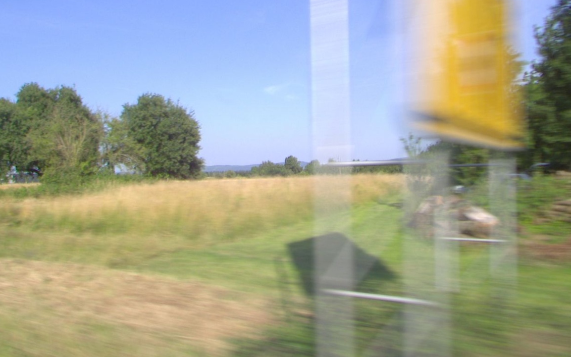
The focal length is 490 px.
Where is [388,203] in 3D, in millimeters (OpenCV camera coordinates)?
(5974, 1410, 28625)

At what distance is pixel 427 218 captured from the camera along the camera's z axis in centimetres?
1321

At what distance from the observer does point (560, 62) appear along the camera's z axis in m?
16.3

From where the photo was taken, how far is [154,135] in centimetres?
4662

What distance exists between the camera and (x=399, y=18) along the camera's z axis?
2372 mm

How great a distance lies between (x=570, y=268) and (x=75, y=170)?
3837 centimetres

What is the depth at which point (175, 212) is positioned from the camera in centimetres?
1296

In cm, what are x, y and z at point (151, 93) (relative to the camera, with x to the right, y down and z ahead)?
(-1397, -853, 5030)

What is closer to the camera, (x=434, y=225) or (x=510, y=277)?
(x=510, y=277)

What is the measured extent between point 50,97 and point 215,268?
50.6 meters

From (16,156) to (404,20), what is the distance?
4656 centimetres

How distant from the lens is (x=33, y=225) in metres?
15.0

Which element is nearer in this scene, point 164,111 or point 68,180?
point 68,180

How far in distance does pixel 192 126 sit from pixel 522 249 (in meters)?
42.5

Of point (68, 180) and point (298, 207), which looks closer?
point (298, 207)

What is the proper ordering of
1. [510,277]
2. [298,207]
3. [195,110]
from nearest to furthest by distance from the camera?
[510,277] < [298,207] < [195,110]

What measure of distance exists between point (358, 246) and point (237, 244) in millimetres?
2988

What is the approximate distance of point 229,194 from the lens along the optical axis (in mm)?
15326

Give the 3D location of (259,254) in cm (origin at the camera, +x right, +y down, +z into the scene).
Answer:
(-57, 158, 1049)

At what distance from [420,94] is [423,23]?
0.97 feet

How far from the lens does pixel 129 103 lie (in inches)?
1829

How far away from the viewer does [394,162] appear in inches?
97.8

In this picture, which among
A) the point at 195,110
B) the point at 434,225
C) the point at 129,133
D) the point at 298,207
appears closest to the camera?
the point at 434,225
